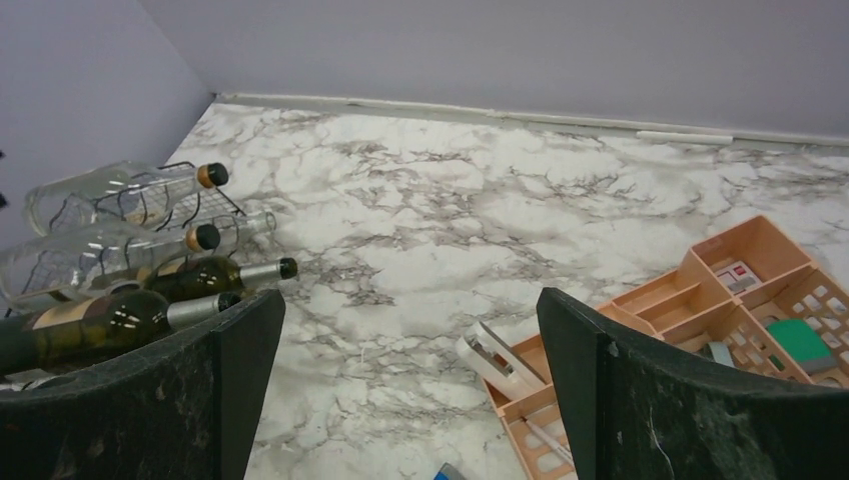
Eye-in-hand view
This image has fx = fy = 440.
What is the forward (approach-axis) distance from the jaw tips to the organizer at <697, 300>?
a: 15.7 centimetres b: 27.2 centimetres c: 81.4 centimetres d: 47.1 centimetres
=> a
sideways offset the wine bottle at <101, 327> vs gripper
a: 31.6 centimetres to the right b: 31.6 centimetres to the left
=> b
Advance the TCP 6 centimetres along its approach direction: would it remain short of the wine bottle at <101, 327>?
a: No b: Yes
=> b
